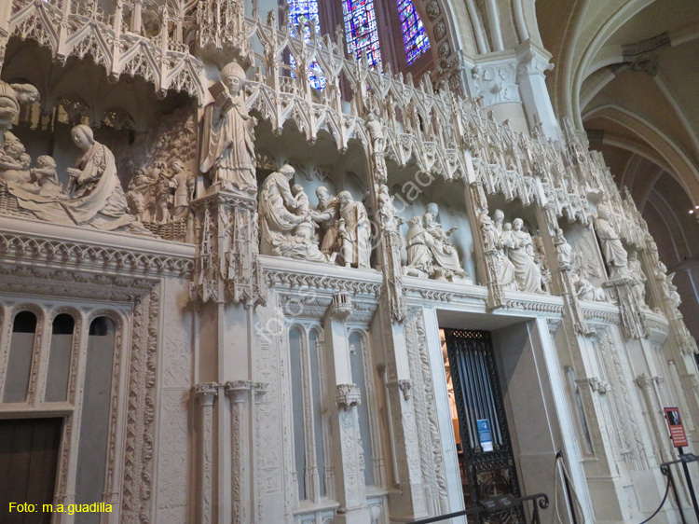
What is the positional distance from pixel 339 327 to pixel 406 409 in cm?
137

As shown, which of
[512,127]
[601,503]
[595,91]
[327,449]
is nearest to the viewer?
[327,449]

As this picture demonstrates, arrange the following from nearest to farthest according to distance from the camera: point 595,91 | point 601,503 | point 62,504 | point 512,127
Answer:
point 62,504
point 601,503
point 512,127
point 595,91

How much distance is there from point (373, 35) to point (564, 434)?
1844cm

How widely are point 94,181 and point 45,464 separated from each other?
9.60 ft

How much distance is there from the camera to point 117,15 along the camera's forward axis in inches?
247

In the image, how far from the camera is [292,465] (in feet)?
19.6

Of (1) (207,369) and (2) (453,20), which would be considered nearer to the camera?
(1) (207,369)

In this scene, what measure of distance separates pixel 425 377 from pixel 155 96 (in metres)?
5.21

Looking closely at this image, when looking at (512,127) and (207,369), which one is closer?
(207,369)

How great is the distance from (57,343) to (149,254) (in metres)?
1.26

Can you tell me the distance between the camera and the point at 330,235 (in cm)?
757

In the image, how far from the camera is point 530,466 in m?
8.80

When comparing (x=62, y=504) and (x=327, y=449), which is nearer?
(x=62, y=504)

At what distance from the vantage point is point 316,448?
6383 millimetres

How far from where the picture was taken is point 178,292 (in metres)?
5.71

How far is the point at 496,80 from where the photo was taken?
1320 centimetres

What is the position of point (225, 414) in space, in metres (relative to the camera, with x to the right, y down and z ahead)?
(-1.24, 1.52, 5.18)

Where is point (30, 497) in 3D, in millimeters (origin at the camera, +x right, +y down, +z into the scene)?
(-2965, 2186, 4836)

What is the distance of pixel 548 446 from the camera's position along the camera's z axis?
858 cm

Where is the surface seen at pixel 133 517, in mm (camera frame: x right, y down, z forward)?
(-2012, 2377, 4855)

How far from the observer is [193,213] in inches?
241

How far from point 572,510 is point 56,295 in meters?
7.17
